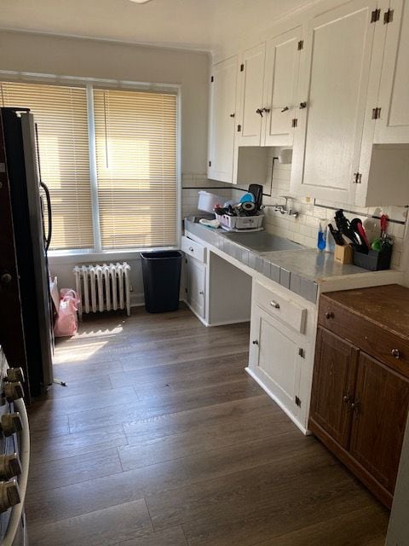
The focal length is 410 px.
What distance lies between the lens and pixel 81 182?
389cm

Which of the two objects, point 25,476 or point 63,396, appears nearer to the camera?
point 25,476

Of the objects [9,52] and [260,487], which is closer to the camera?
[260,487]

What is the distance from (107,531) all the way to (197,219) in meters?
2.87

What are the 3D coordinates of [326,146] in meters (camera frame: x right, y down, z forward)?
(0.71, -0.73, 2.39)

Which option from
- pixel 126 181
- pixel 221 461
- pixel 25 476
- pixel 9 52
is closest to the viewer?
pixel 25 476

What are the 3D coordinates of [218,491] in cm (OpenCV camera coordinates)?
(7, 106, 200)

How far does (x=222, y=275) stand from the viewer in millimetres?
3799

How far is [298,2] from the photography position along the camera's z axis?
2.47 metres

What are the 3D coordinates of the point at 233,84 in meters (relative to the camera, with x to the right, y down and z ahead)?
(0.25, -1.59, 3.49)

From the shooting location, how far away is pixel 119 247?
13.7 feet

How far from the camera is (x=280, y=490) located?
6.59ft

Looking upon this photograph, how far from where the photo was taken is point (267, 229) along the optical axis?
12.1 ft

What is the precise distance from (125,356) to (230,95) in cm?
238

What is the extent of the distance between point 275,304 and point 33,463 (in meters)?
1.61

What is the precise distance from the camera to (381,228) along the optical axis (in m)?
2.42

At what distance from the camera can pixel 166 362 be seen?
127 inches

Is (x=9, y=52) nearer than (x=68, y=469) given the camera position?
No

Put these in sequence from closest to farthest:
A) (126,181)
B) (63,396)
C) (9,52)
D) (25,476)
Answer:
(25,476) → (63,396) → (9,52) → (126,181)

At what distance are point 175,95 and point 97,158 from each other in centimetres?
97

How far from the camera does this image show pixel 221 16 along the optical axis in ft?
9.55

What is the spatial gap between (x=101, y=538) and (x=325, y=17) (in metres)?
2.83

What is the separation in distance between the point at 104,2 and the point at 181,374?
2.57 m
